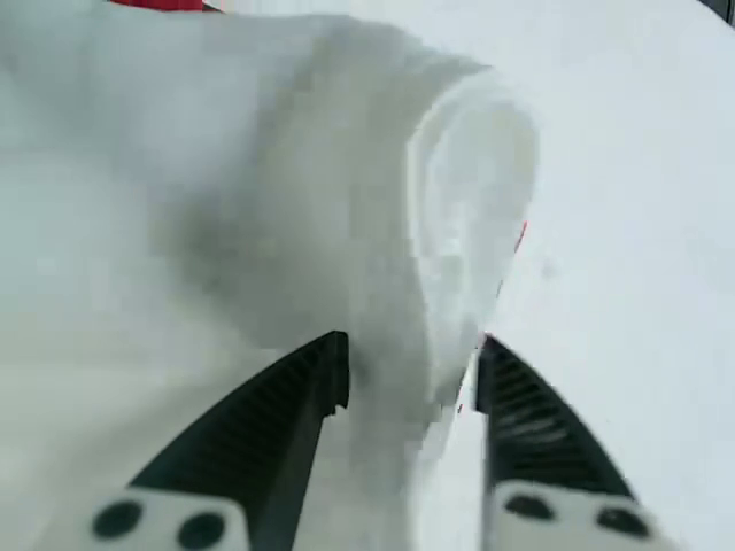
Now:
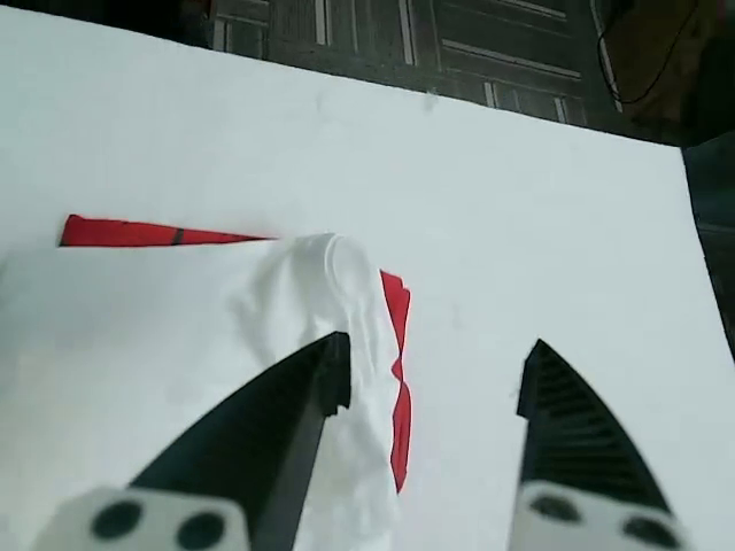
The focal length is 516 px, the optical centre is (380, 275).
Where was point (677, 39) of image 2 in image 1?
out of view
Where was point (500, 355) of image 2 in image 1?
[583, 337]
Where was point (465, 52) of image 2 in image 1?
out of view
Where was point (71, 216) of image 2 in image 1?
out of view
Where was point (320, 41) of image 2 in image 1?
out of view
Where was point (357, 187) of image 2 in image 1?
[477, 45]
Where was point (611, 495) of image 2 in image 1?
on the gripper
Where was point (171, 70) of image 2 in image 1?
out of view
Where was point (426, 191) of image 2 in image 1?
[565, 83]
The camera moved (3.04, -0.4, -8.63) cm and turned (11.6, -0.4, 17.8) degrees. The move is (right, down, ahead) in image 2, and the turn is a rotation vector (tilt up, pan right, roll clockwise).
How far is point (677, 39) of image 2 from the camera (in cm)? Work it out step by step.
Match in image 1: out of view, so can't triangulate
Depth by eye ≈ 133.3 cm
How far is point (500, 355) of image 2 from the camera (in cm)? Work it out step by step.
Match in image 1: (583, 337)
Lens distortion: small
Without the rotation = (583, 337) rotated by (-11.6, 0.4, -17.8) degrees = (620, 376)
Parallax in x = 620 - 500 = 120 px
Pixels from centre = 620 - 380 = 240 px
Depth = (focal length × move right - pixels from centre × move ahead) / parallax = (516 × 3.04 - 240 × (-8.63)) / 120 = (1568.64 - (-2071.2)) / 120 = 3639.84 / 120 = 30.3 cm
